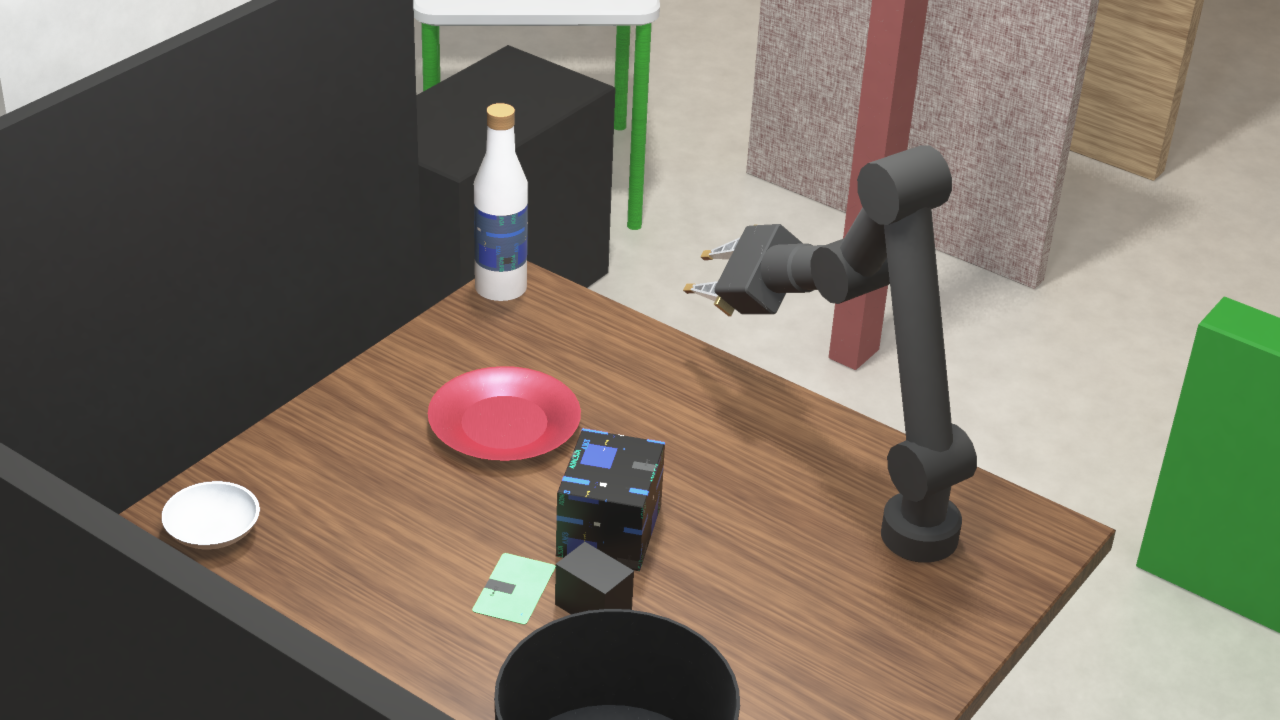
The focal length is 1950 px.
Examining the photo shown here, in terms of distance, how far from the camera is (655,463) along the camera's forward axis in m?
1.875

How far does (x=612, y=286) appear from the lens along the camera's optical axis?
3556 millimetres

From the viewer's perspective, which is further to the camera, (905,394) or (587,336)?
(587,336)

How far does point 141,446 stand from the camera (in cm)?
213.6

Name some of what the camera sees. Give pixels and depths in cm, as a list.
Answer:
- plate (504, 413): 205.4 cm
- bowl (210, 515): 190.5 cm

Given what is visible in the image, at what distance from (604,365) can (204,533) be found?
0.486m

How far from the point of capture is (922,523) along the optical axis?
6.185 ft

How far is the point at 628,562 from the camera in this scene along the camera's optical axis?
186.7 centimetres

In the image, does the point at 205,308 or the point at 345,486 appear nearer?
the point at 345,486

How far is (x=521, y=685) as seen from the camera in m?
1.650

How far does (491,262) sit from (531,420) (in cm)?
23.7

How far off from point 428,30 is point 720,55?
3.401 ft

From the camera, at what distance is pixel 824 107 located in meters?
3.698

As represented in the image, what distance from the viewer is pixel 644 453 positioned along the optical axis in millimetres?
1887

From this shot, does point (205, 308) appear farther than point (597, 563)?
Yes

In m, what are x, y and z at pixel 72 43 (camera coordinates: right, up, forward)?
(-0.715, 0.398, 2.453)

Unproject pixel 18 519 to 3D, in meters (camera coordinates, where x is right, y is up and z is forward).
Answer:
(-0.355, -0.091, 1.113)

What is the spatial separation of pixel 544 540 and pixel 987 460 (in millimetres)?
1452
